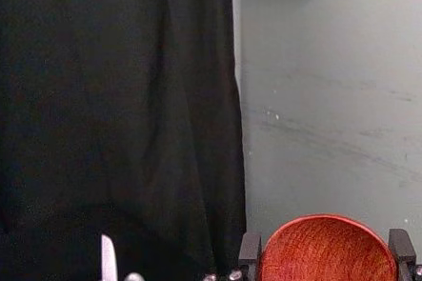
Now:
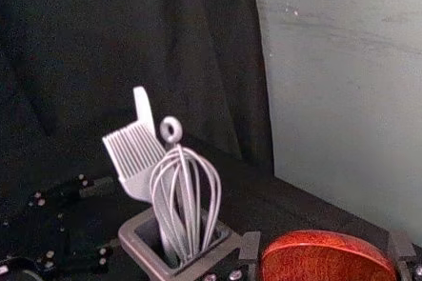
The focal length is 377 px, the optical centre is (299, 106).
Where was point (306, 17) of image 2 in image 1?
[286, 122]
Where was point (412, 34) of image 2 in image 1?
[388, 149]
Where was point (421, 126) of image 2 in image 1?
hidden
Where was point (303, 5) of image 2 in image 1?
[285, 109]
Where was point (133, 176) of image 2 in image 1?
out of view
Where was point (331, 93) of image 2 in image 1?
[307, 196]
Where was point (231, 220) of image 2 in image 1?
out of view
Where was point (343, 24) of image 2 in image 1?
[322, 131]
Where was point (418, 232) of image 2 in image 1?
out of view
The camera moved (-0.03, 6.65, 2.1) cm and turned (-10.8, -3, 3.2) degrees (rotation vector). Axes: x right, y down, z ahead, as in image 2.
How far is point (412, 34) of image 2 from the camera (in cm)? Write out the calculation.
Match in image 1: (388, 149)
Lens distortion: small
Corrected for the turn = (388, 149) rotated by (10.8, 3, -3.2) degrees = (409, 72)
Parallax in y = 72 - 34 = 38 px
Pixels from centre = 72 - 106 = -34 px
Depth = (focal length × move down - pixels from centre × move ahead) / parallax = (377 × 6.65 - (-34) × 2.1) / 38 = (2507.05 - (-71.4)) / 38 = 2578.45 / 38 = 67.9 cm
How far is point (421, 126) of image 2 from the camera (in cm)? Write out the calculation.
Match in image 1: hidden, so can't triangulate
Estimated depth ≈ 73.9 cm
